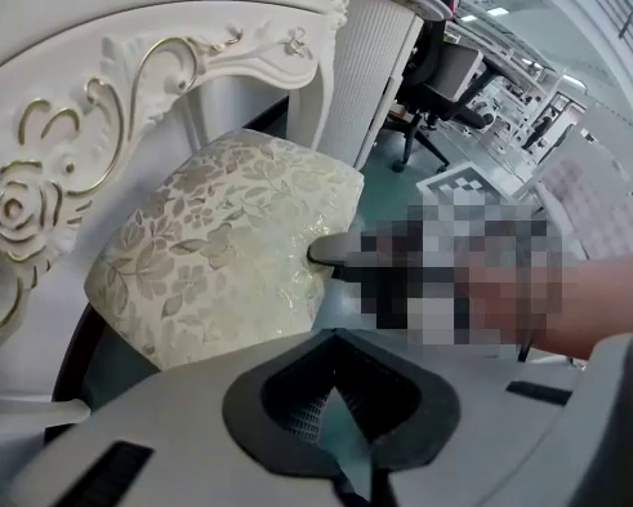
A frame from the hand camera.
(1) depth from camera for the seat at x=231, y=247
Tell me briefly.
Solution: 18.8 centimeters or so.
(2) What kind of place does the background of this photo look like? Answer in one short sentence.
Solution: It looks like a large indoor workspace with bright ceiling lights.
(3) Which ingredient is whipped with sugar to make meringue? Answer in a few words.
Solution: Egg whites
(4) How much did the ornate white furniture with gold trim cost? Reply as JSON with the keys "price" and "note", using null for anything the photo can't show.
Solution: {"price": null, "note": "The photo can't show what it cost."}
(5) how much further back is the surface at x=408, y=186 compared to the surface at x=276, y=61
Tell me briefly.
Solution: Depth difference is 80.2 centimeters.
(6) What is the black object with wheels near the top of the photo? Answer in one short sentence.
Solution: It is an office chair.
